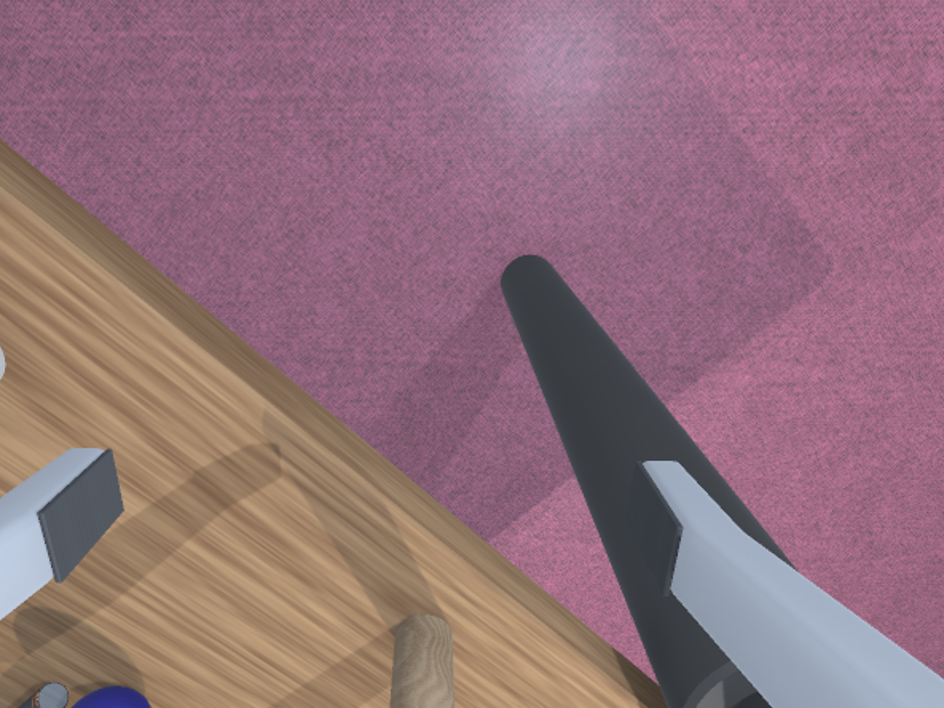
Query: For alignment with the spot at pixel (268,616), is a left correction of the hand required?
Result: yep
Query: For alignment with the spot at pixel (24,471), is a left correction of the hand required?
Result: yep
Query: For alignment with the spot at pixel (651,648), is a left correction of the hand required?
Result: nope
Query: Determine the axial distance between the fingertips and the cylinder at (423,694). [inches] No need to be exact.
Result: 3 inches
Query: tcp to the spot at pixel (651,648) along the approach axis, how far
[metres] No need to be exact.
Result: 0.14 metres
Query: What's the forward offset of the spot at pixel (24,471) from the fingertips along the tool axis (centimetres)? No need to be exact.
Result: 11 centimetres
